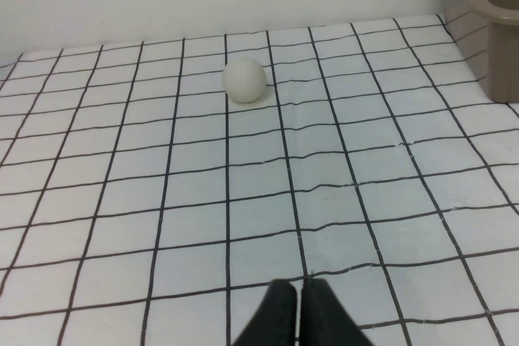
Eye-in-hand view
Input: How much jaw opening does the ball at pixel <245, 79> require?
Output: 3.9 cm.
